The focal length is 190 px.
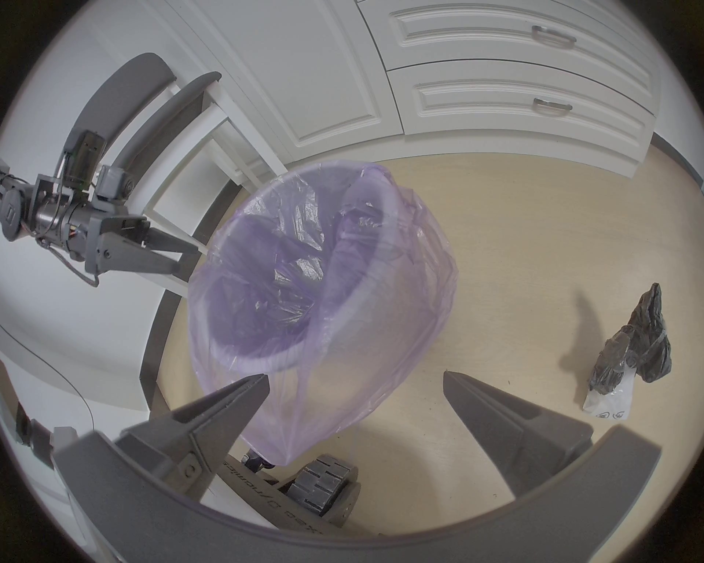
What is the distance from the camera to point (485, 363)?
0.798 ft

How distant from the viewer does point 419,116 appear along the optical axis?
14.87 inches

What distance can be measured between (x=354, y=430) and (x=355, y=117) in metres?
0.725

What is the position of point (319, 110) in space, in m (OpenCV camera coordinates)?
(-0.091, -0.486, 0.422)

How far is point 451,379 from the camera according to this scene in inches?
3.23

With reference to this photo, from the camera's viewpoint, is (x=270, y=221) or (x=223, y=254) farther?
(x=270, y=221)

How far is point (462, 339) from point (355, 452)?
260mm

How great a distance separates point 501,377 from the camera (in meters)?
0.223

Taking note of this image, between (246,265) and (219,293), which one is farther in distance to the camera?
(246,265)

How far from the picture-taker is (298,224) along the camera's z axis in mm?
236

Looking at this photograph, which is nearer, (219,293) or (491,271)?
(219,293)

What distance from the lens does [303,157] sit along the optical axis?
59.8 centimetres

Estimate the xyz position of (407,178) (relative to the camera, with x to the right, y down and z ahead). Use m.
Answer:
(0.155, -0.287, 0.478)

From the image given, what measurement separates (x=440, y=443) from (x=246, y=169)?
36.41 inches

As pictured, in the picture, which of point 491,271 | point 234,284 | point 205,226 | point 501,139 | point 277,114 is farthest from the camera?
point 205,226

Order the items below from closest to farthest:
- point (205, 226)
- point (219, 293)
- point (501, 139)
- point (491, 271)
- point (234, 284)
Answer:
point (219, 293) < point (234, 284) < point (491, 271) < point (501, 139) < point (205, 226)

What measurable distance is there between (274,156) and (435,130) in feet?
1.365

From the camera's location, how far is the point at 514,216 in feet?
1.028

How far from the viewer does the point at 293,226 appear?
0.782 ft

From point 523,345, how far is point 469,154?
515mm

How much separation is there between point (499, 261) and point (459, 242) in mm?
88

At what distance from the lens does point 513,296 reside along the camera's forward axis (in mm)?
263

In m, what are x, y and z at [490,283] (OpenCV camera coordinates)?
(0.243, 0.003, 0.290)
